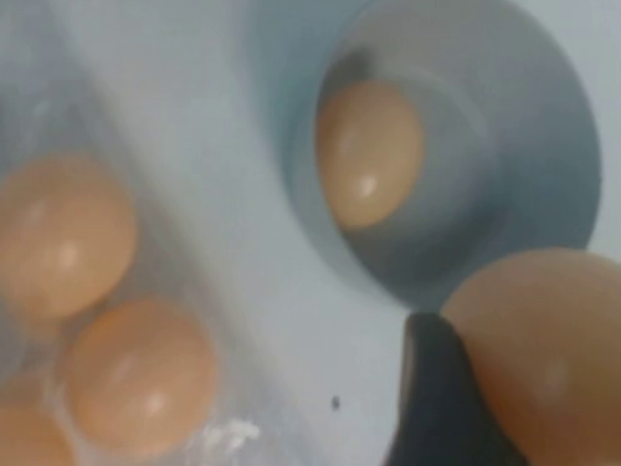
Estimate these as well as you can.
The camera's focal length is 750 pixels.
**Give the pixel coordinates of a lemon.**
Not in view

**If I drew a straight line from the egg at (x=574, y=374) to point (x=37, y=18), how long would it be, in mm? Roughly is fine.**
219

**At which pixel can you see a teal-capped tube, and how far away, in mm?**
Teal-capped tube not visible

